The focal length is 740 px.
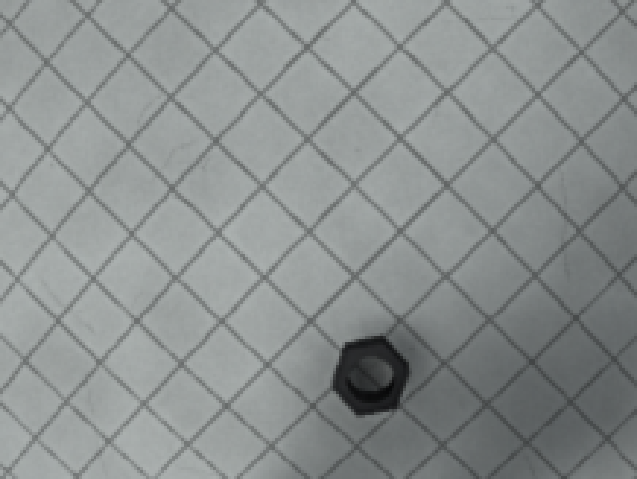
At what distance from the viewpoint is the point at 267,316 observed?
17.4 cm

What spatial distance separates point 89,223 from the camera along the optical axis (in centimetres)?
17.4

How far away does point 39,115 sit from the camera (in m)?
0.172

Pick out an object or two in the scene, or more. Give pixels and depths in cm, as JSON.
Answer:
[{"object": "nut", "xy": [360, 395], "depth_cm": 17.0}]

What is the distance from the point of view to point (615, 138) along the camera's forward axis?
6.45 inches

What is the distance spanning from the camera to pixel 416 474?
0.177 meters

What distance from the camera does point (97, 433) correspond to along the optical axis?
0.593 feet
